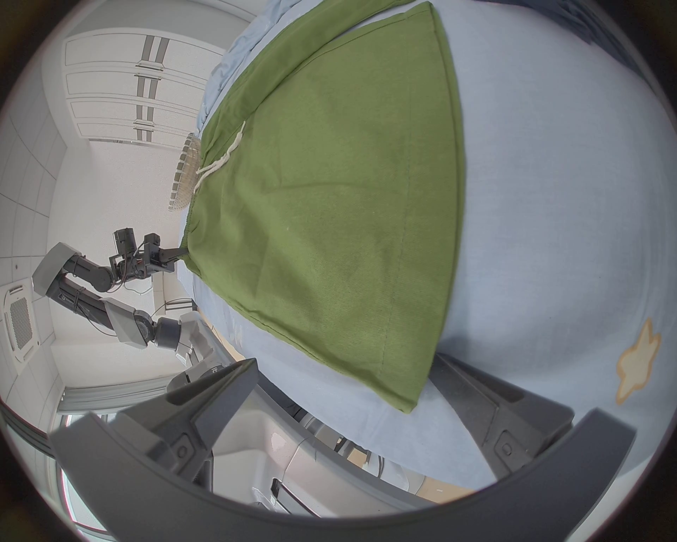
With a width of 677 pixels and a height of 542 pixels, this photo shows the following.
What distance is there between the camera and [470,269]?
0.06m

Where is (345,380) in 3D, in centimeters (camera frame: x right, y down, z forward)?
(0.5, 6.9, 10.7)

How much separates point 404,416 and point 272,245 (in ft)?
0.49

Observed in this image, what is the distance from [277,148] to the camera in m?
0.14

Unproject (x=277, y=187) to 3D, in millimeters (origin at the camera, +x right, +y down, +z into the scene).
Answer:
(-51, -71, 141)

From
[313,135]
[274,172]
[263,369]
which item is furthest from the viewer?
[263,369]

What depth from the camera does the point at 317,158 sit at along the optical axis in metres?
0.12

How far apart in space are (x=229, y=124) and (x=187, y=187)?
0.34 metres

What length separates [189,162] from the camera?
0.37 m

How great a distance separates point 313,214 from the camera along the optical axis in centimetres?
11.5

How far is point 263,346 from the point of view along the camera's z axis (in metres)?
0.17

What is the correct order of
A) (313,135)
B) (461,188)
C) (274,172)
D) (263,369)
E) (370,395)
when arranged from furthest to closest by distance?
(263,369) → (274,172) → (313,135) → (370,395) → (461,188)

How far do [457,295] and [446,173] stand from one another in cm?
5.2

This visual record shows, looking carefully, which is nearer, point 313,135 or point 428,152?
point 428,152

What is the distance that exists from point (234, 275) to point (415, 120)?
18.9 cm

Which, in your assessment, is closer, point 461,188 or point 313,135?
point 461,188

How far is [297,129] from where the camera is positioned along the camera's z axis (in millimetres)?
130

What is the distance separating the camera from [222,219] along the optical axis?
204mm

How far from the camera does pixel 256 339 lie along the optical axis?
175 millimetres

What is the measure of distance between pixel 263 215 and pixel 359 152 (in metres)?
0.10

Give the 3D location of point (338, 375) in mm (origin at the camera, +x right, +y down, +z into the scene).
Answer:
(1, 68, 110)

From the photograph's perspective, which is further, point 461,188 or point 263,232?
point 263,232

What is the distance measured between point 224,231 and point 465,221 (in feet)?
0.77
